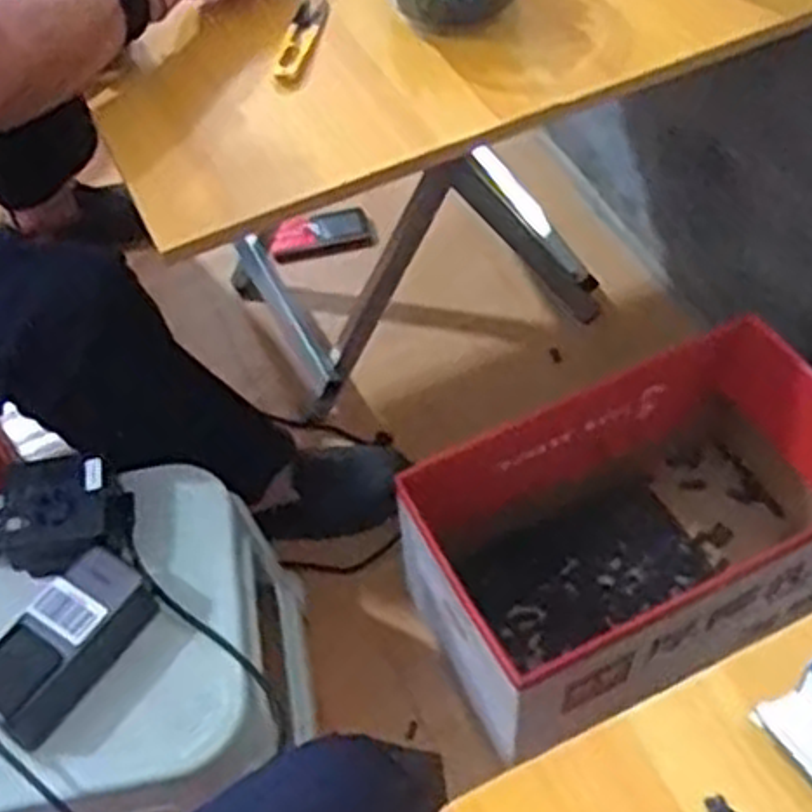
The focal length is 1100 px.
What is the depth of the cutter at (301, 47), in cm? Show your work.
Edges: (322, 0), (283, 85)
Real size parallel to the image plane ≈ 7.2 cm
Apparent size = sqrt((322 - 283)^2 + (85 - 0)^2) = 94 px
Depth = focal length * real size / apparent size = 1100 * 7.2 / 94 = 84.3 cm
